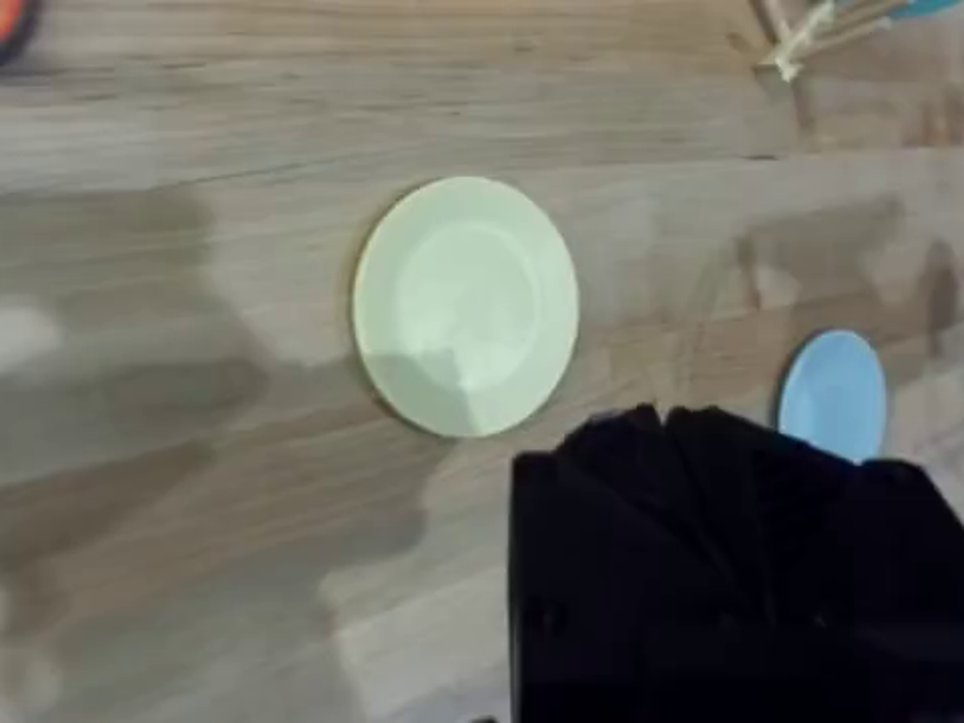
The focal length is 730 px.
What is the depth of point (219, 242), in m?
0.27
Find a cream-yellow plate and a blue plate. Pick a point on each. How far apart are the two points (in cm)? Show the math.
Cream-yellow plate: pixel (466, 304), depth ≈ 32.8 cm
Blue plate: pixel (832, 408), depth ≈ 48.2 cm
Difference across the image ≈ 24.2 cm
Depth difference = 48.2 − 32.8 = 15.4 cm
Straight-line distance = √(difference across the image² + depth difference²) = √(24.2² + 15.4²) = 28.7 cm
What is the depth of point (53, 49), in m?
0.24
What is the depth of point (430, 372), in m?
0.32
